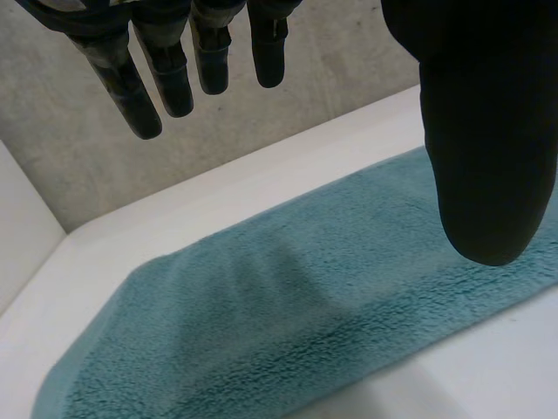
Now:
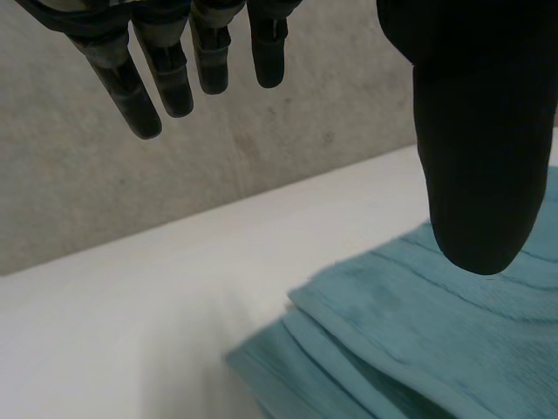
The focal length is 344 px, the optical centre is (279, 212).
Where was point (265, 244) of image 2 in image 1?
[372, 146]
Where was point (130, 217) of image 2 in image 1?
[229, 144]
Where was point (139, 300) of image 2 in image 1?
[262, 199]
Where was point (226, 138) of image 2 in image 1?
[313, 57]
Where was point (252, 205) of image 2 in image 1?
[344, 122]
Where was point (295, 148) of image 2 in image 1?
[382, 63]
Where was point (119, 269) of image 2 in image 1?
[231, 183]
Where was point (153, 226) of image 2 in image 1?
[250, 151]
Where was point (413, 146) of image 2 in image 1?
hidden
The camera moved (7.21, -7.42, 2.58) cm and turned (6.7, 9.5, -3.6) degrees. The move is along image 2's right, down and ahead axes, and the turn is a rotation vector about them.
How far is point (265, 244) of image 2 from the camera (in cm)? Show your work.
Match in image 1: (372, 146)
Lens distortion: small
With the camera's turn undone = (372, 146) rotated by (-6.7, -9.5, 3.6) degrees = (315, 192)
Shift in y = 192 - 244 = -52 px
Pixels from centre = 192 - 212 = -20 px
Depth = (focal length * move down - pixels from centre * move ahead) / shift = (344 * (-7.42) - (-20) * 2.58) / (-52) = (-2552.48 - (-51.6)) / (-52) = -2500.88 / (-52) = 48.1 cm
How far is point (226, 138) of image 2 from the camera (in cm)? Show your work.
Match in image 1: (313, 57)
Lens distortion: small
With the camera's turn undone = (313, 57) rotated by (-6.7, -9.5, 3.6) degrees = (264, 104)
Shift in x = 264 - 226 = 38 px
Pixels from centre = 264 - 279 = -15 px
Depth = (focal length * move right - pixels from centre * move ahead) / shift = (344 * 7.21 - (-15) * 2.58) / 38 = (2480.24 - (-38.7)) / 38 = 2518.94 / 38 = 66.3 cm
